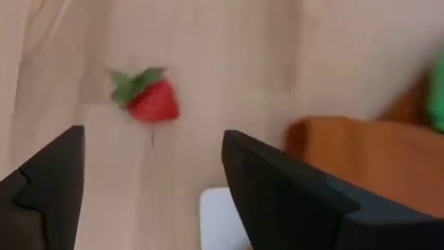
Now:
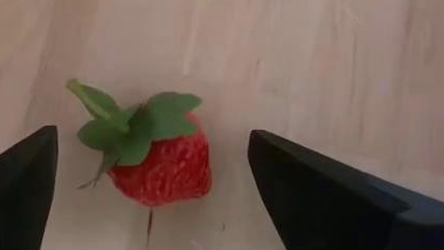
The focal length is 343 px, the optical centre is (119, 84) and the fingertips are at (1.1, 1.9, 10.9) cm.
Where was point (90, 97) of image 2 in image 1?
[116, 74]
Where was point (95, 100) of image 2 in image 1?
[116, 77]
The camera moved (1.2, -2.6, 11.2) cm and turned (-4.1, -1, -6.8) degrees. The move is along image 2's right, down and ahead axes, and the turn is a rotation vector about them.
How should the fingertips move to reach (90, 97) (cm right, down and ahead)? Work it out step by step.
In image 1: (116, 74)
Lens distortion: small
With the camera's turn undone = (116, 74) rotated by (4.1, 1, 6.8) degrees = (125, 49)
Disparity in y = 49 - 97 = -48 px
Pixels from centre = 49 - 84 = -35 px
Depth = (focal length · move down - pixels from centre · move ahead) / disparity = (343 · (-2.6) - (-35) · 11.2) / (-48) = (-891.8 - (-392)) / (-48) = -499.8 / (-48) = 10.4 cm
Right of the camera = (x - centre x) · depth / focal length = (90 - 119) · 10.4 / 343 = -0.9 cm
Down from the camera = (y - centre y) · depth / focal length = (97 - 84) · 10.4 / 343 = 0.4 cm
Offset = (right, down, depth) - fingertips = (-0.9, 0.4, 10.4) - (1.1, 1.9, 10.9) = (-2.0, -1.5, -0.5) cm
Would the fingertips close on that exact spot? maybe
